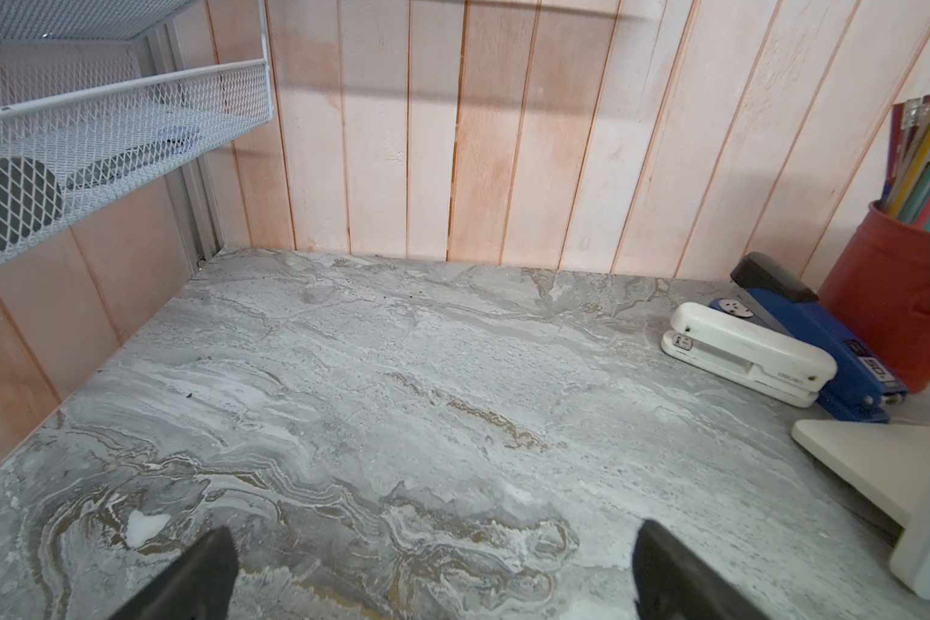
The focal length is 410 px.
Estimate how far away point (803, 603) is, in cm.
19.6
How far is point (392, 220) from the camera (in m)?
0.452
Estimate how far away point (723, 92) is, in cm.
39.3
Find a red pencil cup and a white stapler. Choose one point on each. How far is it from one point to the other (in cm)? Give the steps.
Red pencil cup: at (888, 300), depth ~ 29.9 cm
White stapler: at (739, 350), depth ~ 30.9 cm
Offset in the image plane ~ 10.8 cm
Depth offset = 30.9 - 29.9 = 1.0 cm
Total distance = sqrt(offset in the image plane**2 + depth offset**2) = sqrt(10.8**2 + 1.0**2) = 10.8 cm
